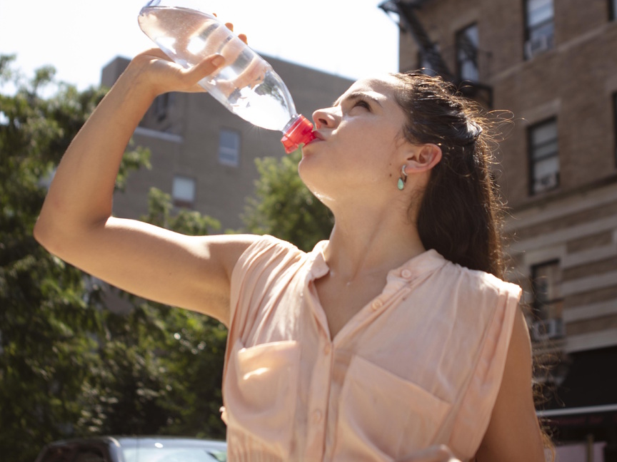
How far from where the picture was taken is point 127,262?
2.35 m

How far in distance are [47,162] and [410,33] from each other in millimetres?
12986

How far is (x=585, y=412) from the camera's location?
17251 millimetres

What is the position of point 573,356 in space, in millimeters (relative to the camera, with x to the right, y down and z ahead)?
(6185, 2923, 20739)

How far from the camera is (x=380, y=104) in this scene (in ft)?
7.74

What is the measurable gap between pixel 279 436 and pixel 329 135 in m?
0.79

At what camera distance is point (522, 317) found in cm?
205

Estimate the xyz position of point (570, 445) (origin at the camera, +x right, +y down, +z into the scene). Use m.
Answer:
(5.04, 4.15, 17.10)

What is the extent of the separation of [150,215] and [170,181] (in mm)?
23882

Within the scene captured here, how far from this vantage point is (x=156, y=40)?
3.26m

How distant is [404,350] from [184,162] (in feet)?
147

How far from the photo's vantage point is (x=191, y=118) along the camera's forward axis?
155 feet

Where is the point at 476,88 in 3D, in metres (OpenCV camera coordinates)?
(4.46, -3.80, 23.73)

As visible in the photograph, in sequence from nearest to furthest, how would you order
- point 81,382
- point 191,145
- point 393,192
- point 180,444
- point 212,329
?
point 393,192
point 180,444
point 81,382
point 212,329
point 191,145

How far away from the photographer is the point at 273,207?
27706mm

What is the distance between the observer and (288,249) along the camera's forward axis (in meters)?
2.37

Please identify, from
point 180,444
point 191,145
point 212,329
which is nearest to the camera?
point 180,444

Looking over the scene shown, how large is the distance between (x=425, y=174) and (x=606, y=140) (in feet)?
63.6

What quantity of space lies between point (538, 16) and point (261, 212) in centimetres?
1058

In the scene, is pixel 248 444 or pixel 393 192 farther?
pixel 393 192

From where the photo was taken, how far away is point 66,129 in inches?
670

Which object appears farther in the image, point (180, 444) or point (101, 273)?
point (180, 444)
